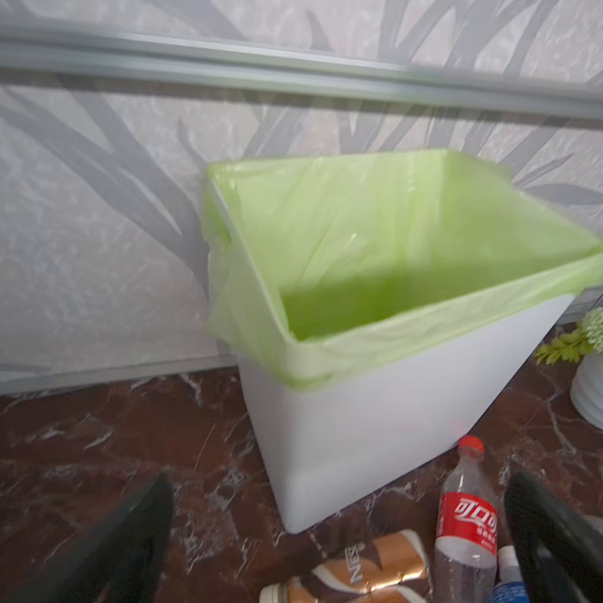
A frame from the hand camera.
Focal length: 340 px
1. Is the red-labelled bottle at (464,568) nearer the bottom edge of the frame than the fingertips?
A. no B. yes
B.
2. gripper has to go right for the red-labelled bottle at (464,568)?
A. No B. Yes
B.
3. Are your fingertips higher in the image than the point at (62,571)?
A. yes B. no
A.
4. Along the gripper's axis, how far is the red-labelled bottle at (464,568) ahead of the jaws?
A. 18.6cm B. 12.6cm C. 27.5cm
B.
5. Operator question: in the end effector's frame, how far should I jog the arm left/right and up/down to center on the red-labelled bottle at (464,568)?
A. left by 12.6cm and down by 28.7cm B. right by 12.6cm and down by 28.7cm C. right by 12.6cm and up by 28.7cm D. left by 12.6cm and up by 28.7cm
B.
